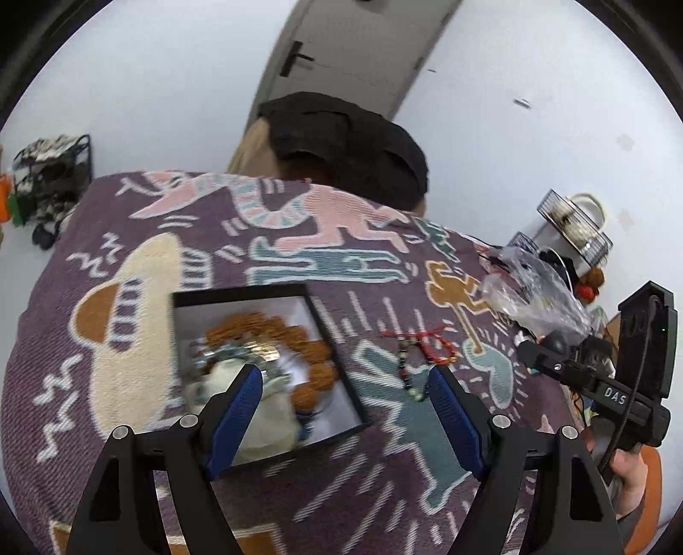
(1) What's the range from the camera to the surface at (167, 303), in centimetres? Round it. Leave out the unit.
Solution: 20
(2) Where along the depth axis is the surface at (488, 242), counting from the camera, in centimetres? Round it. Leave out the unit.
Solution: 95
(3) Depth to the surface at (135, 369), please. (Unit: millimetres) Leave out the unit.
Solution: 148
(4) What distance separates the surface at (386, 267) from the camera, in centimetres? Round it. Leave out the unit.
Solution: 37
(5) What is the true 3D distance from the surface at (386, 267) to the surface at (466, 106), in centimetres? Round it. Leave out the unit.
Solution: 121
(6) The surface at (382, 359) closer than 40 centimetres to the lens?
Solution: Yes.
